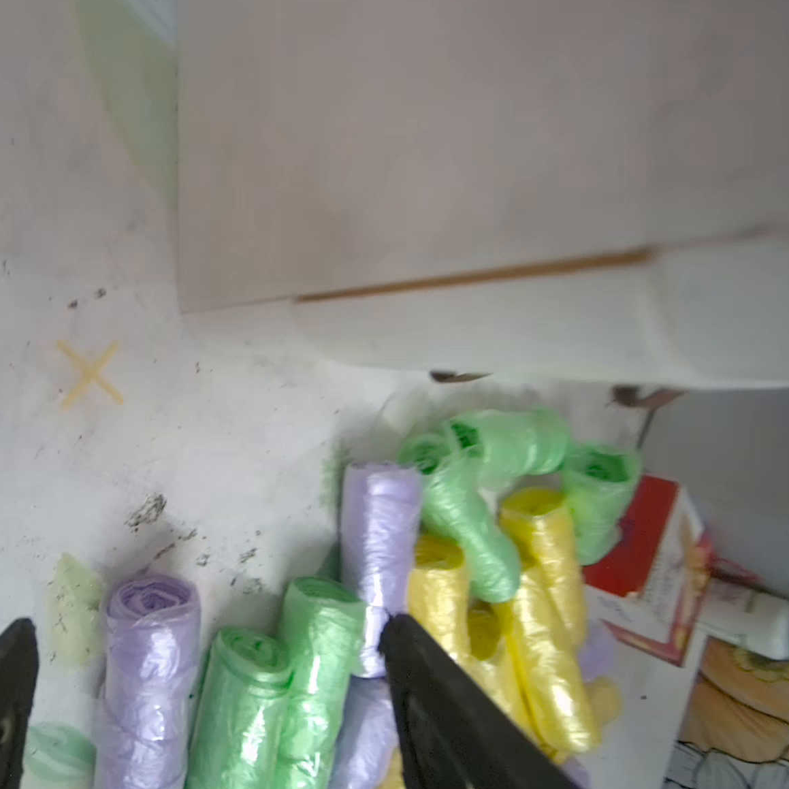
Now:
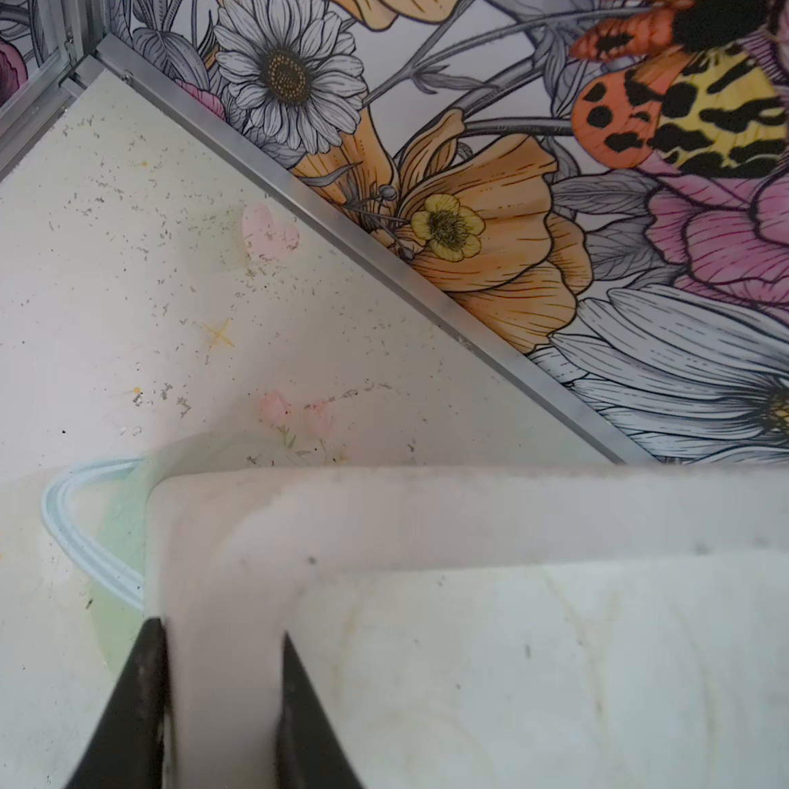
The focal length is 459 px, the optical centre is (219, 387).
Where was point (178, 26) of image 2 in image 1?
out of view
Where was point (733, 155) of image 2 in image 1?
out of view
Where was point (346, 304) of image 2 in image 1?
out of view
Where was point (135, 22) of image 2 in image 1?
out of view
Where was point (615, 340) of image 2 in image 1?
out of view
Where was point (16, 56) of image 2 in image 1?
out of view
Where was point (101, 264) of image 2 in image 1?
out of view
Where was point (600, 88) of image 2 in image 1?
out of view
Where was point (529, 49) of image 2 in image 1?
out of view
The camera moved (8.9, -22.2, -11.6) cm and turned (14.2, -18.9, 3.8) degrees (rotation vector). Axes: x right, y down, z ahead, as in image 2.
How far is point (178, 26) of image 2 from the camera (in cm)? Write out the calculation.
Same point in image 1: out of view, so can't triangulate
Depth ≈ 37.4 cm
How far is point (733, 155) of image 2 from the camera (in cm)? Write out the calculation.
Same point in image 1: out of view, so can't triangulate
Depth ≈ 22.6 cm
